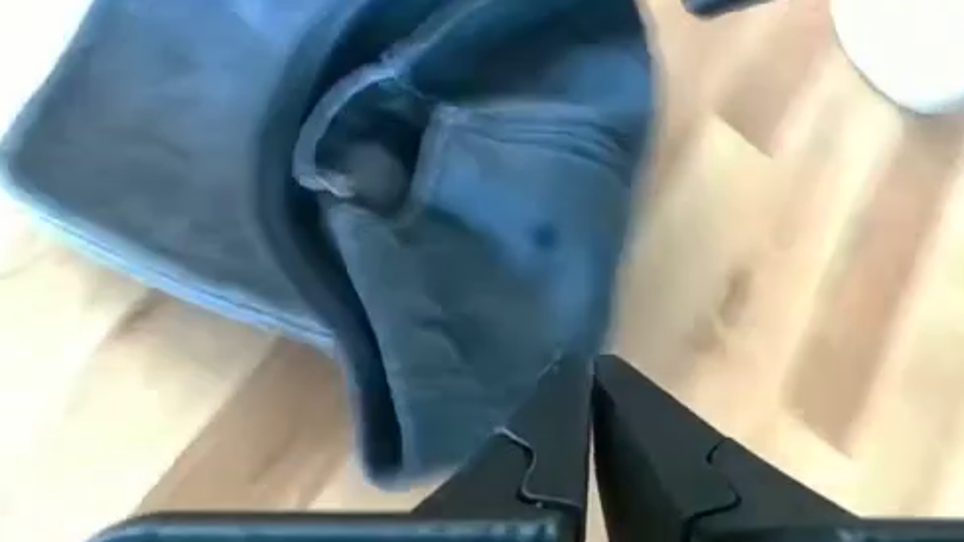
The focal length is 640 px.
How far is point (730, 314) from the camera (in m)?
0.267
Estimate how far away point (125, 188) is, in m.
0.197
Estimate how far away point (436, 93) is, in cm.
21.4
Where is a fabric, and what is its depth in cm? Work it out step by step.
Position in the image: (464, 174)
Endpoints: (26, 200), (627, 200)
Span in the image = 627 - 26 = 601 px
Actual span ≈ 18.6 cm
Depth = focal length * actual span / span in the image = 640 * 18.6 / 601 = 19.8 cm
